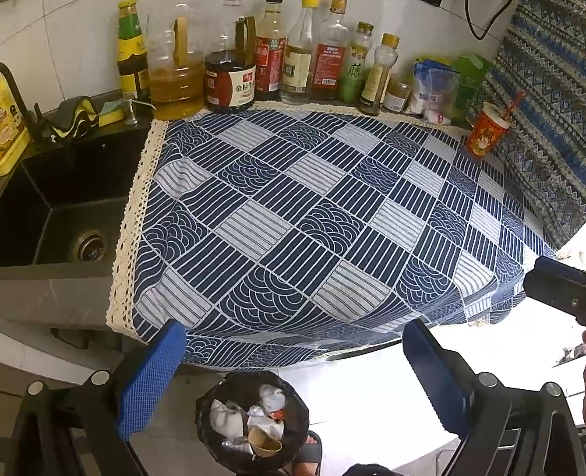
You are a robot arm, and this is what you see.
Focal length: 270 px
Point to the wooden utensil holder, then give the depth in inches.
I don't see the wooden utensil holder anywhere in the frame.
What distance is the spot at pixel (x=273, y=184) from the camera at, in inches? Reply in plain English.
Maybe 15.7 inches.
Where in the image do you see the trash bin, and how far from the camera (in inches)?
(x=252, y=421), 20.9 inches
